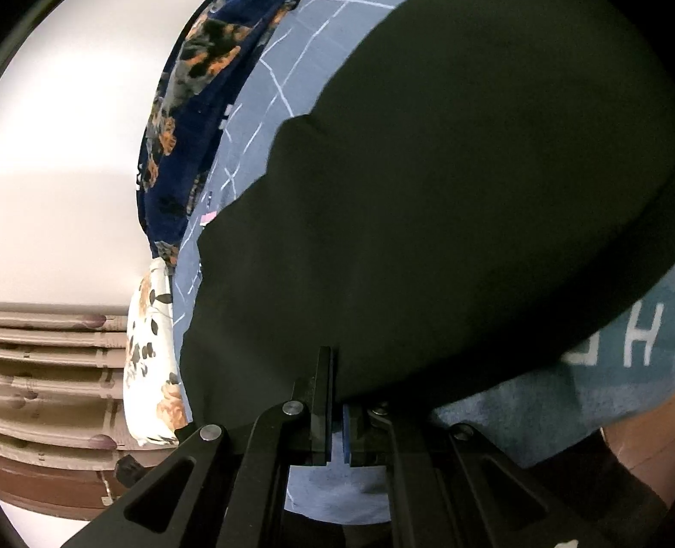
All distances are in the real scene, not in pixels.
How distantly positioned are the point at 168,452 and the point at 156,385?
494mm

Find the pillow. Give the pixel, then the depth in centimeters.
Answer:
[152, 361], 62.7 centimeters

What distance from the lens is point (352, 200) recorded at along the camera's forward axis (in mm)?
120

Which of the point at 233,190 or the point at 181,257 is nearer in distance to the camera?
the point at 233,190

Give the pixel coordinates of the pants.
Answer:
[444, 211]

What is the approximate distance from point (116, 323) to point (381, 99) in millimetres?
1303

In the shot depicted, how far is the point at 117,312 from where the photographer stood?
0.938m

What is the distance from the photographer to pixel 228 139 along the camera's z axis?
33.1 cm

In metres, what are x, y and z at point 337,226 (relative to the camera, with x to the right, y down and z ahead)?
(0.000, -0.023, 0.128)

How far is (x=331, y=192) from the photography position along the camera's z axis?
130 millimetres

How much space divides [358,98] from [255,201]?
11.3cm

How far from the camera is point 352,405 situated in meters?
0.083

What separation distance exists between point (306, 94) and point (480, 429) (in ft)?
0.771

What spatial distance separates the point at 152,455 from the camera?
2.304ft

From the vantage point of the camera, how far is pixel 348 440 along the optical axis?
67mm

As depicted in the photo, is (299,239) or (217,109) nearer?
(299,239)

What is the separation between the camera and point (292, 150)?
145mm

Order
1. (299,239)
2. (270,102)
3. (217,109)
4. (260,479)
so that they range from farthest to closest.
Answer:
1. (217,109)
2. (270,102)
3. (299,239)
4. (260,479)

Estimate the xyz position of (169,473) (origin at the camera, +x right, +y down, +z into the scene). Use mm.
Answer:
(-45, 52, 45)

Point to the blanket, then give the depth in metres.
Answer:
(182, 125), 0.342 metres
